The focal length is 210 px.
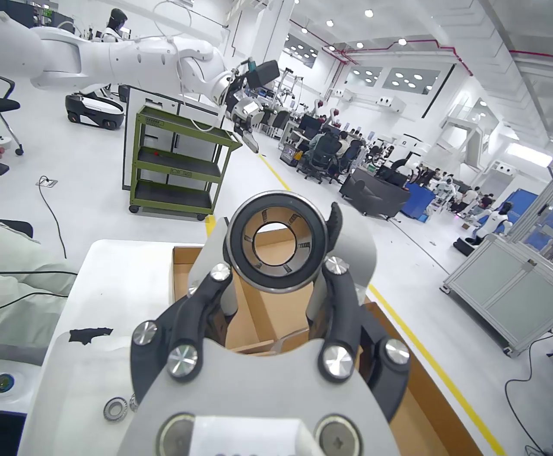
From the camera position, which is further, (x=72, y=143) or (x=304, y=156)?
(x=304, y=156)

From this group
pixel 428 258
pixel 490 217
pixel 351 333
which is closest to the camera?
pixel 351 333

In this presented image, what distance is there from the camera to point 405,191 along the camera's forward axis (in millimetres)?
3179

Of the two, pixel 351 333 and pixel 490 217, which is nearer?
pixel 351 333

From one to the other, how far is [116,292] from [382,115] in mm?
7522

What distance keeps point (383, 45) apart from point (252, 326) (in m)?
8.114

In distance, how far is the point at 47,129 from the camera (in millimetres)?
2153

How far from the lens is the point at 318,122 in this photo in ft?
12.761

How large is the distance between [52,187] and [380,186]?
377.3cm

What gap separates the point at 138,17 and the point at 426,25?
634.5 cm

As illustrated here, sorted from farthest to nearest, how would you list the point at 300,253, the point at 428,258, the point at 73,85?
the point at 428,258 → the point at 73,85 → the point at 300,253

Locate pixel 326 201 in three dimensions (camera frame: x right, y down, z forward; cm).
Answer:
(91.4, -31.4, 331.7)

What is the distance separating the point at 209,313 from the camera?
7.8 cm

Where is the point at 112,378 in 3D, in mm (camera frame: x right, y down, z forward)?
(-297, 296, 365)

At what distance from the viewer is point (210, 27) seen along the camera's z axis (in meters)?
5.293

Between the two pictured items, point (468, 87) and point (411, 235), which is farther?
point (468, 87)

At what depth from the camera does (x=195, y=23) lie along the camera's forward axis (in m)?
5.158

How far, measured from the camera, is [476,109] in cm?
477.3

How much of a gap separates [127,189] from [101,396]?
1.852 m

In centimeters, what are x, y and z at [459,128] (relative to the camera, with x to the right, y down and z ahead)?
(486.3, -240.3, 488.9)

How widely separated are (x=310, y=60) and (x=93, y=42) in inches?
307.33

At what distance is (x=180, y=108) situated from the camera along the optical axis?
153.5 centimetres

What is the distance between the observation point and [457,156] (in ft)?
16.082
